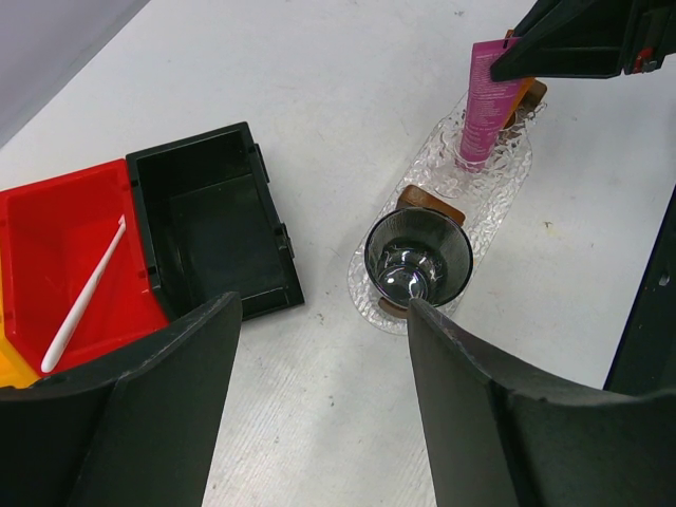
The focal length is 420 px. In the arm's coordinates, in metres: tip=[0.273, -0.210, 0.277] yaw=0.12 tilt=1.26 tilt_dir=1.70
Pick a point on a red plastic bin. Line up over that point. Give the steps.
Red plastic bin: at (59, 224)
Going straight down, the gripper lands at: (337, 378)
Gap right in the image ≈ -0.288 m
Gap up in the image ≈ 0.144 m
Image right, in the arm's axes = (cos(yaw), sin(yaw)) = (cos(0.12), sin(0.12)) = (0.993, 0.120)
Image up, in the arm's axes = (-sin(yaw), cos(yaw)) = (-0.120, 0.993)
Move = gap right · image right + gap up · image up = -0.288 · (0.993, 0.120) + 0.144 · (-0.120, 0.993) = (-0.303, 0.108) m
New position = tip + move = (0.273, -0.210) + (-0.303, 0.108) = (-0.030, -0.102) m
Length of the move = √((-0.303)² + 0.108²) = 0.322 m
Already lined up (within 0.02 m)? 0.322 ≥ 0.02, so no
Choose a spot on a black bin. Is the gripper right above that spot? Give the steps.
Black bin: at (214, 238)
Going straight down, the gripper lands at: (337, 378)
Gap right in the image ≈ -0.133 m
Gap up in the image ≈ 0.142 m
Image right, in the arm's axes = (cos(yaw), sin(yaw)) = (cos(0.12), sin(0.12)) = (0.993, 0.120)
Image up, in the arm's axes = (-sin(yaw), cos(yaw)) = (-0.120, 0.993)
Move = gap right · image right + gap up · image up = -0.133 · (0.993, 0.120) + 0.142 · (-0.120, 0.993) = (-0.149, 0.125) m
New position = tip + move = (0.273, -0.210) + (-0.149, 0.125) = (0.124, -0.085) m
Length of the move = √((-0.149)² + 0.125²) = 0.194 m
Lined up (within 0.02 m)? 0.194 ≥ 0.02, so no
